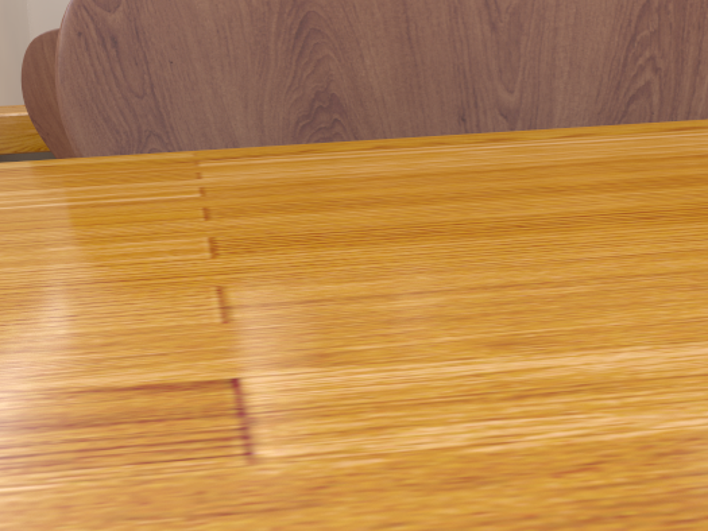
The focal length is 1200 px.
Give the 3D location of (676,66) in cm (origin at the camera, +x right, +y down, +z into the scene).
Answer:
(17, -10, 63)

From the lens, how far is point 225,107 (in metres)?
0.60

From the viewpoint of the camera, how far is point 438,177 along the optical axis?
0.29 m

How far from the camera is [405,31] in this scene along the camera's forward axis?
2.02 ft

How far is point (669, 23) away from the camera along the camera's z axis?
63 centimetres

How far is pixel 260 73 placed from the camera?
0.60m

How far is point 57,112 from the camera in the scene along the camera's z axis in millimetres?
1195

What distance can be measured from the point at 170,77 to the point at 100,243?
1.32 ft

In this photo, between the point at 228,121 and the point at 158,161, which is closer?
the point at 158,161

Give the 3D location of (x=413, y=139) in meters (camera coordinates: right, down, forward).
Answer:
(0.02, -0.05, 0.45)

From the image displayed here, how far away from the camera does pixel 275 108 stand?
0.60 m

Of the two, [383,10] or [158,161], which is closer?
[158,161]

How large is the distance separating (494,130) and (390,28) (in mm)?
75

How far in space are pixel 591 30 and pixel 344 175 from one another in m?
0.36

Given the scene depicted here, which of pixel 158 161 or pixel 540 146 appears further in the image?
pixel 158 161

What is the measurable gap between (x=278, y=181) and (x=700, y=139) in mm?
143

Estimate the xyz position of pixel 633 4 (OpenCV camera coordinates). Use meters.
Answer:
(0.14, -0.14, 0.62)

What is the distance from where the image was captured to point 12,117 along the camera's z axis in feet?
4.69

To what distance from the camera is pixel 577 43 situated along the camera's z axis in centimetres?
62

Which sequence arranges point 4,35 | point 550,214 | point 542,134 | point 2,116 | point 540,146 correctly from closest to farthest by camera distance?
point 550,214 < point 540,146 < point 542,134 < point 2,116 < point 4,35

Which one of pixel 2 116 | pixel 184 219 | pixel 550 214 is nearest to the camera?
pixel 550 214
